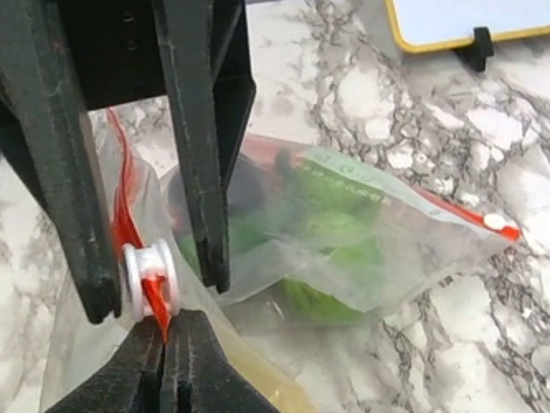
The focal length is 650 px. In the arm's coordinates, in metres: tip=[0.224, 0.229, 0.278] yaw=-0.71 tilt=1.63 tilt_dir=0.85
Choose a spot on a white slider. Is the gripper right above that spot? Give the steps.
White slider: at (137, 261)
Where the gripper would land: (171, 319)
Error right in the image ≈ -0.006 m
Error up in the image ≈ 0.005 m
Image right, in the arm's axes = (cos(yaw), sin(yaw)) = (cos(-0.71), sin(-0.71)) = (0.758, -0.652)
Image up, in the arm's axes = (-sin(yaw), cos(yaw)) = (0.652, 0.758)
Move = error right * image right + error up * image up = -0.006 * (0.758, -0.652) + 0.005 * (0.652, 0.758) = (-0.001, 0.008) m
New position = tip + move = (0.224, 0.229) + (-0.001, 0.008) = (0.223, 0.237) m
Distance to move = sqrt((-0.001)^2 + 0.008^2) = 0.008 m
Lined up (within 0.02 m)? 0.008 < 0.02, so yes
